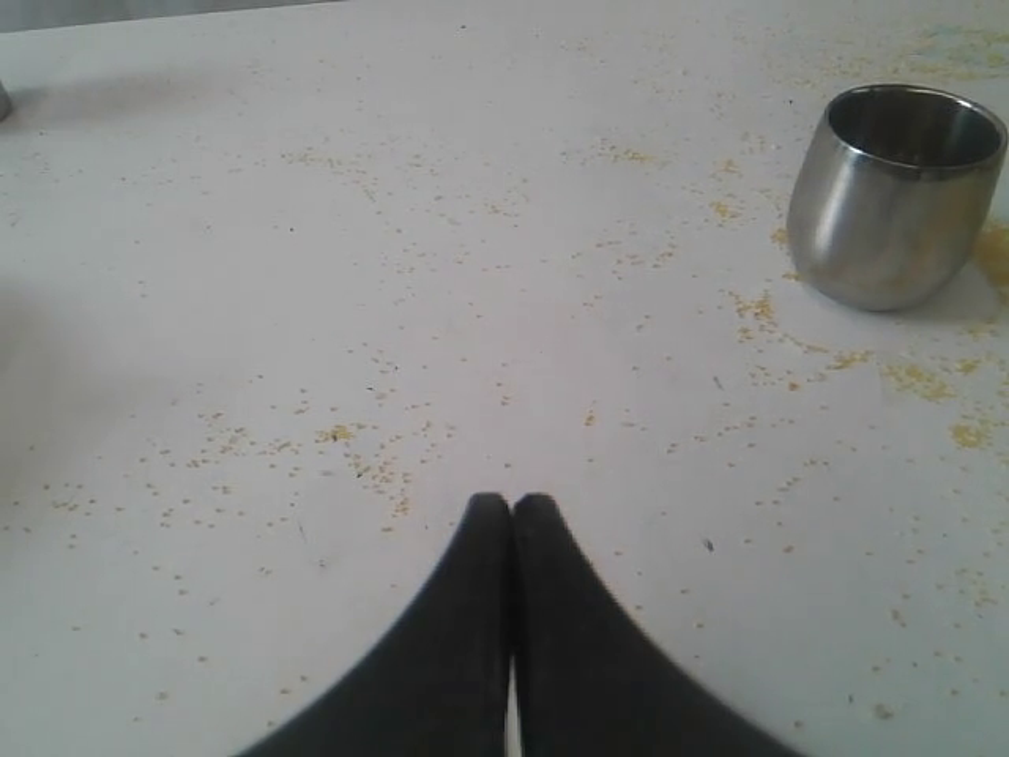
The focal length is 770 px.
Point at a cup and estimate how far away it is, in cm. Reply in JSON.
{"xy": [899, 177], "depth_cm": 29.1}
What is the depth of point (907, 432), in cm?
29.2
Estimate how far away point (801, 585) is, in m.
0.248
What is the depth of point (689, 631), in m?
0.239
